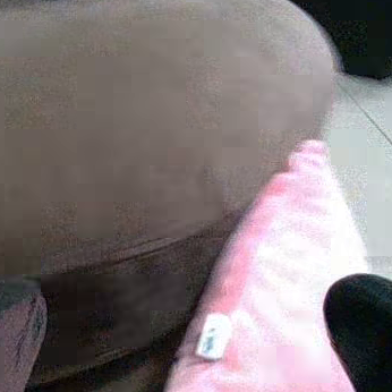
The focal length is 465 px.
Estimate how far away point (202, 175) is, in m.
0.37
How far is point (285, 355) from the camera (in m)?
0.33
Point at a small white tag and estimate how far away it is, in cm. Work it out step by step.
Position in the image: (214, 336)
Edges: (205, 360), (223, 315)
Size in pixels = √((223 - 205)² + (360 - 315)²) = 48 px
Physical size ≈ 3.5 cm
Distance from the camera = focal length × physical size / size in pixels = 465 × 3.5 / 48 = 33.9 cm
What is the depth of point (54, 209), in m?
0.32
